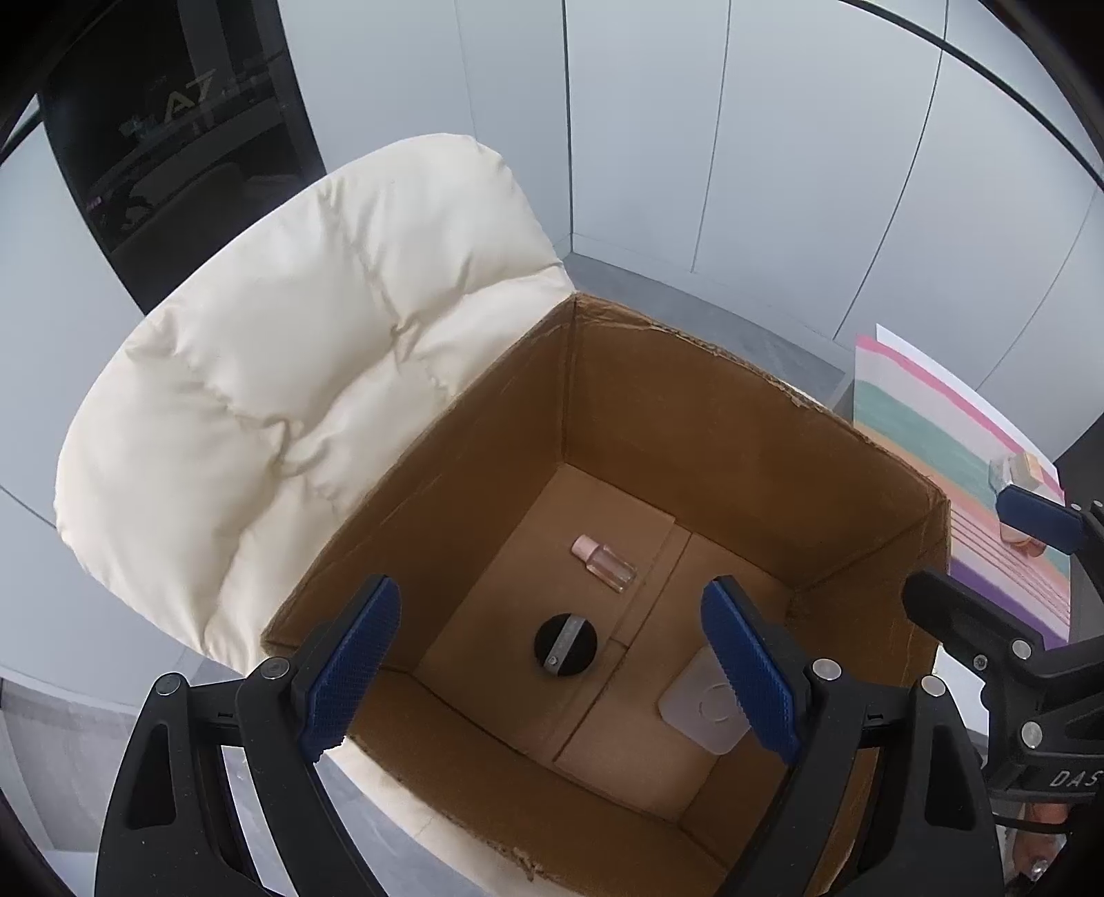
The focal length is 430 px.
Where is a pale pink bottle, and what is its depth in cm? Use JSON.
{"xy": [599, 559], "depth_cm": 36.9}
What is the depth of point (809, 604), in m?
0.330
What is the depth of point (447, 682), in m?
0.334
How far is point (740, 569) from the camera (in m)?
0.380
